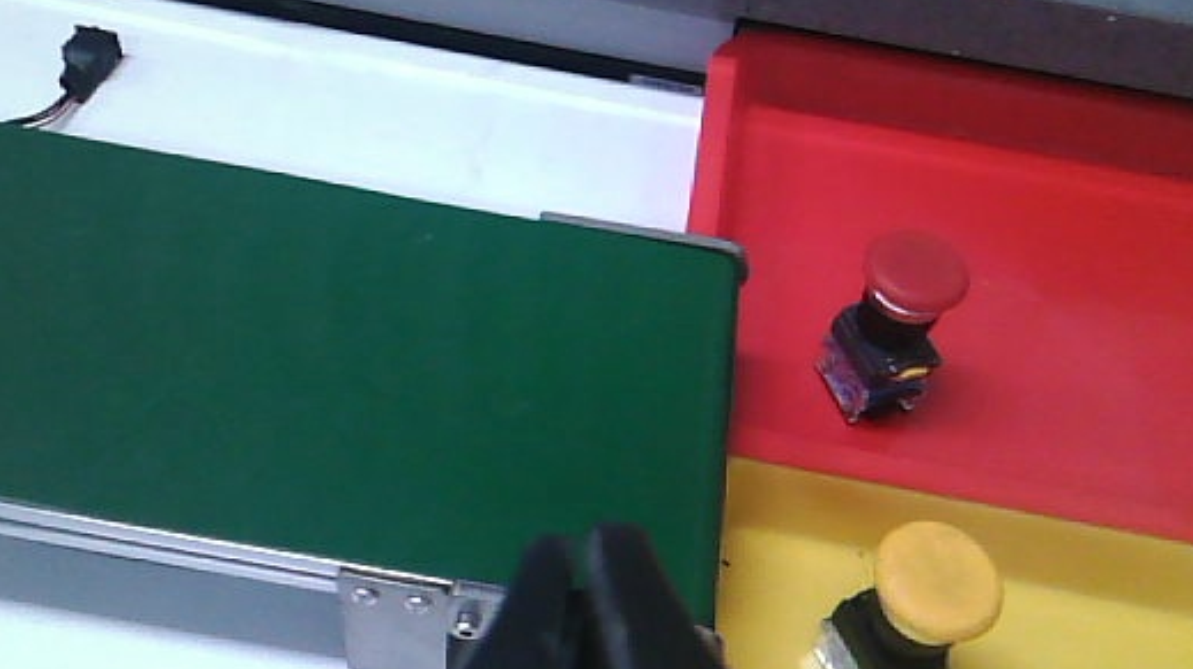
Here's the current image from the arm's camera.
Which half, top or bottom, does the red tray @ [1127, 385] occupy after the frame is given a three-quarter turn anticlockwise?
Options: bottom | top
bottom
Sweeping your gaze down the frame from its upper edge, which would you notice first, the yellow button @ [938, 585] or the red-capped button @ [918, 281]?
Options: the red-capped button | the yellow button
the red-capped button
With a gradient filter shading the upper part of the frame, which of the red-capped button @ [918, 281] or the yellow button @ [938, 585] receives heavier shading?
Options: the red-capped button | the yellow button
the red-capped button
